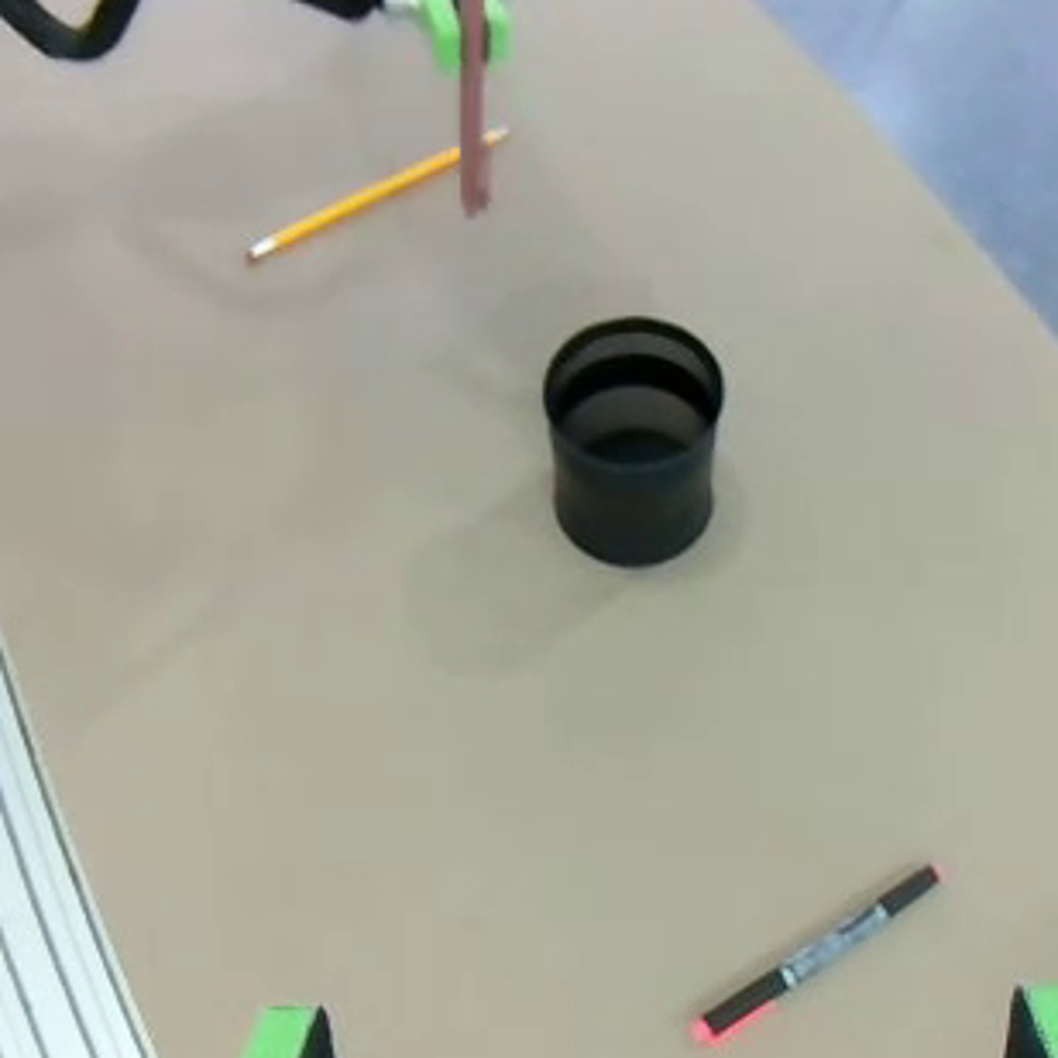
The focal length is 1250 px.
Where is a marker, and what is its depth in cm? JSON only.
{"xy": [815, 953], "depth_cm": 54.6}
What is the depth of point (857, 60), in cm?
207.4
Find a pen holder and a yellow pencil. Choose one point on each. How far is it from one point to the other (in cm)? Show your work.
Pen holder: at (633, 386), depth ~ 59.2 cm
Yellow pencil: at (297, 231), depth ~ 70.4 cm
Gap in the image plane ~ 24.3 cm
Depth gap = 70.4 - 59.2 = 11.2 cm
Total distance = sqrt(gap in the image plane**2 + depth gap**2) = sqrt(24.3**2 + 11.2**2) = 26.8 cm
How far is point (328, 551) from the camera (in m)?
0.629
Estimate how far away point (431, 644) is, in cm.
61.1
